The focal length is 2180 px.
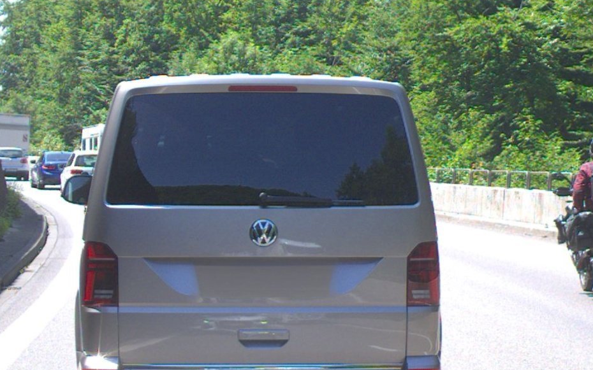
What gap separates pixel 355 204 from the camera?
1026cm

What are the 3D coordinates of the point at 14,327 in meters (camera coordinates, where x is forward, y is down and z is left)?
(19.32, 1.25, 2.49)

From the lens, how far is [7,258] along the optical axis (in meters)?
28.4

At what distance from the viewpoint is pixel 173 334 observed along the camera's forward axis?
33.8ft

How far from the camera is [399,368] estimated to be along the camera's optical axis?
10.3 metres

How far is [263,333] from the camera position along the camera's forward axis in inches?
404

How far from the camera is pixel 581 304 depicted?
914 inches

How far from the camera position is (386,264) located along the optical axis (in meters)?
10.3

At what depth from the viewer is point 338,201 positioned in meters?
10.3

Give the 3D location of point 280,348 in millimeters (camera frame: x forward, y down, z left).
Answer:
(10257, 760, 74)

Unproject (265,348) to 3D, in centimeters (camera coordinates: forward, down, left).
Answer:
(1025, 76, 14)

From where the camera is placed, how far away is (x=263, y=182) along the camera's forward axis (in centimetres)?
1035
